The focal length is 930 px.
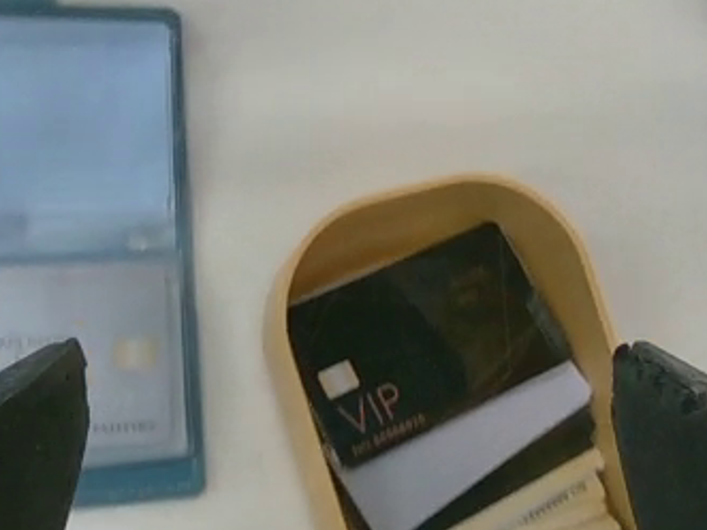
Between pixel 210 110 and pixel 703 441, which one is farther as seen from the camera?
pixel 210 110

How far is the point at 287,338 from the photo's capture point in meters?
0.259

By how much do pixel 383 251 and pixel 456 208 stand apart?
2.8 cm

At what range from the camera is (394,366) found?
28.8 cm

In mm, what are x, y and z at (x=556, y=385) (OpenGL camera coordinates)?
(66, -39, -299)

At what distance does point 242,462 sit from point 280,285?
6.3 centimetres

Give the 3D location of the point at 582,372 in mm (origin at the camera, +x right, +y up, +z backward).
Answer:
(75, -35, -302)

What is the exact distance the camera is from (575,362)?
11.96 inches

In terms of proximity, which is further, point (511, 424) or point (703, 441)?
point (511, 424)

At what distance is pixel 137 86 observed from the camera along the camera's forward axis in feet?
0.959

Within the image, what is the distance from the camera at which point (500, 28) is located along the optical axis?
0.344 meters

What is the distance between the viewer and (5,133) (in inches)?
11.10

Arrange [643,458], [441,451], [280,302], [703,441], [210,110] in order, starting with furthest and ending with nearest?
[210,110] → [441,451] → [280,302] → [643,458] → [703,441]

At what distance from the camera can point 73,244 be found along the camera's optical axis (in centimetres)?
28.4

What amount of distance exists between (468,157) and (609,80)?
0.069 metres

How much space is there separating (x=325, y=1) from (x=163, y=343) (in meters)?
0.135

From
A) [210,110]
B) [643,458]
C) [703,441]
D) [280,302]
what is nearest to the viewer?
[703,441]

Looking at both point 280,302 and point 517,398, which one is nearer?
point 280,302

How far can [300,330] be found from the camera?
0.287 meters

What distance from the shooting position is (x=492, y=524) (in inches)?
11.33

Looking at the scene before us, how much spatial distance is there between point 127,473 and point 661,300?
199 mm

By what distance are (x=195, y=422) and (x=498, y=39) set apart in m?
0.177

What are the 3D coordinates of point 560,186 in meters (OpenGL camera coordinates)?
(0.076, 0.029, -0.339)
